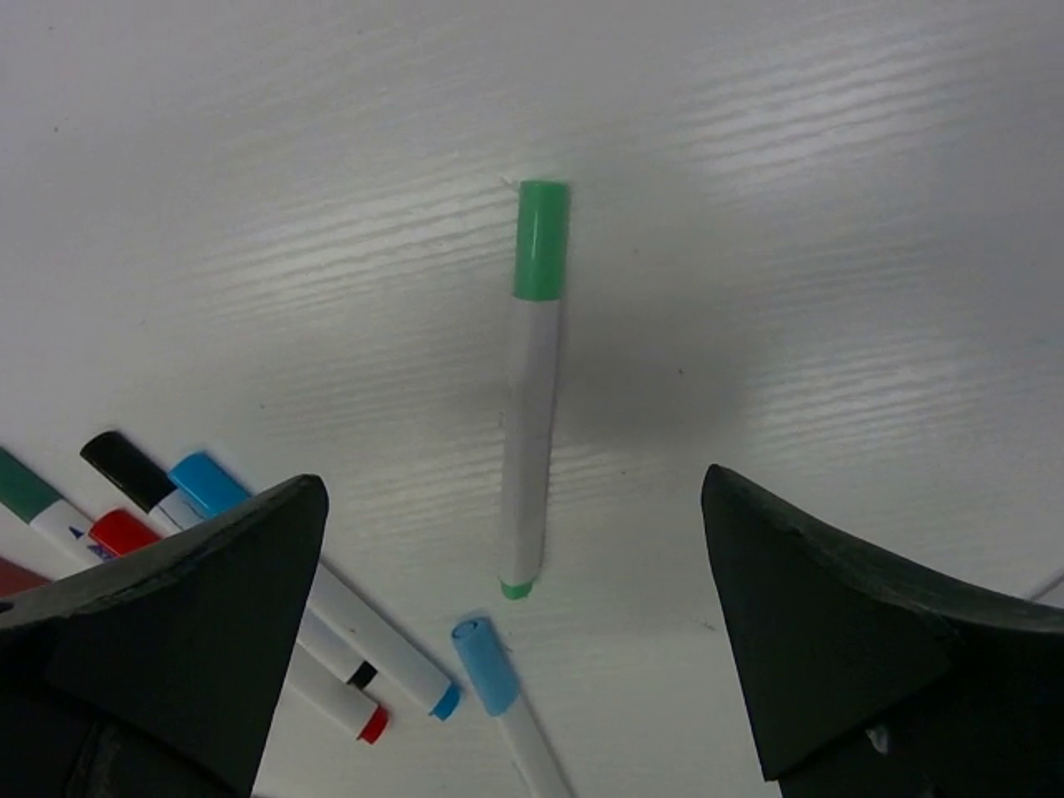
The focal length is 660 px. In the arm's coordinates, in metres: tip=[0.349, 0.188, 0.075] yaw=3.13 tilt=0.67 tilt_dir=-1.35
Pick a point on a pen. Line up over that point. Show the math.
Pen: at (532, 416)
Going straight down, the gripper lands at: (545, 434)
Gap right in the image ≈ -0.004 m
Gap up in the image ≈ 0.005 m
Image right, in the arm's axes = (cos(yaw), sin(yaw)) = (cos(3.13), sin(3.13)) = (-1.000, 0.012)
Image up, in the arm's axes = (-sin(yaw), cos(yaw)) = (-0.012, -1.000)
Move = gap right · image right + gap up · image up = -0.004 · (-1.000, 0.012) + 0.005 · (-0.012, -1.000) = (0.004, -0.005) m
New position = tip + move = (0.349, 0.188) + (0.004, -0.005) = (0.353, 0.183) m
Length of the move = √(0.004² + (-0.005)²) = 0.006 m
Lined up already (within 0.02 m)? 0.006 < 0.02, so yes
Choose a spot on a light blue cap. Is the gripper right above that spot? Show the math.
Light blue cap: at (484, 662)
Going straight down, the gripper lands at: (545, 434)
Gap right in the image ≈ -0.021 m
Gap up in the image ≈ -0.078 m
Image right, in the arm's axes = (cos(yaw), sin(yaw)) = (cos(3.13), sin(3.13)) = (-1.000, 0.012)
Image up, in the arm's axes = (-sin(yaw), cos(yaw)) = (-0.012, -1.000)
Move = gap right · image right + gap up · image up = -0.021 · (-1.000, 0.012) + (-0.078) · (-0.012, -1.000) = (0.022, 0.078) m
New position = tip + move = (0.349, 0.188) + (0.022, 0.078) = (0.371, 0.266) m
Length of the move = √(0.022² + 0.078²) = 0.081 m
Lined up (within 0.02 m)? 0.081 ≥ 0.02, so no
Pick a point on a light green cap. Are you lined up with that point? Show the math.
Light green cap: at (541, 241)
Going straight down, the gripper lands at: (545, 434)
Gap right in the image ≈ 0.000 m
Gap up in the image ≈ 0.055 m
Image right, in the arm's axes = (cos(yaw), sin(yaw)) = (cos(3.13), sin(3.13)) = (-1.000, 0.012)
Image up, in the arm's axes = (-sin(yaw), cos(yaw)) = (-0.012, -1.000)
Move = gap right · image right + gap up · image up = 0.000 · (-1.000, 0.012) + 0.055 · (-0.012, -1.000) = (-0.001, -0.055) m
New position = tip + move = (0.349, 0.188) + (-0.001, -0.055) = (0.348, 0.133) m
Length of the move = √((-0.001)² + (-0.055)²) = 0.055 m
Lined up (within 0.02 m)? 0.055 ≥ 0.02, so no
